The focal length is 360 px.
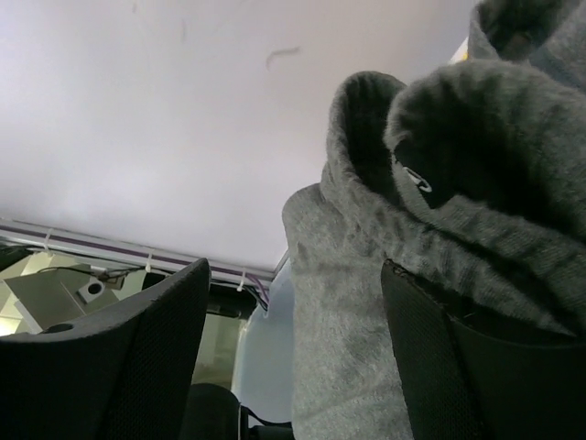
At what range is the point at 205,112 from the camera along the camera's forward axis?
1.212ft

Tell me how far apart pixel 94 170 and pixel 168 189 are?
88 mm

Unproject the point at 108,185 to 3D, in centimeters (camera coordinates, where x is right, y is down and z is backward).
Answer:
(-23.3, -4.7, -45.3)

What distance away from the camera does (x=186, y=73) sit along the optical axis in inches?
13.18

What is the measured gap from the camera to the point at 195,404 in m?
0.277

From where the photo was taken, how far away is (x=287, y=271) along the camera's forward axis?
1.823 ft

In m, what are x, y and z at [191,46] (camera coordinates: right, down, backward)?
(-0.088, -0.156, -0.314)

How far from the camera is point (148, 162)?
42.4cm

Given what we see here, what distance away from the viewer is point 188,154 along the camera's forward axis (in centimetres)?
41.6

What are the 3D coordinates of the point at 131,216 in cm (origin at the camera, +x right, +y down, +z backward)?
(-22.6, -0.8, -50.2)

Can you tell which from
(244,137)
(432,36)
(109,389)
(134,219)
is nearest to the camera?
(109,389)

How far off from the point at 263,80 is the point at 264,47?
0.032 m

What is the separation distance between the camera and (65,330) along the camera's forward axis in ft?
0.251

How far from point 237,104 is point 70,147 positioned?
0.203m

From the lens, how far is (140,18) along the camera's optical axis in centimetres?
29.7

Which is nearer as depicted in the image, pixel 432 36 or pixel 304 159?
pixel 432 36

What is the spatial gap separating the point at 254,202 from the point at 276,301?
18.0 centimetres

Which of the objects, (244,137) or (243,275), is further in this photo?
(243,275)

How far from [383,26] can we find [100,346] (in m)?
0.315

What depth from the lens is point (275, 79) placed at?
1.112 ft

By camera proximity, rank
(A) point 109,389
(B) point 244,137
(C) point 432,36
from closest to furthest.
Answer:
(A) point 109,389
(C) point 432,36
(B) point 244,137

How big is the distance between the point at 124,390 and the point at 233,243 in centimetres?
47.8
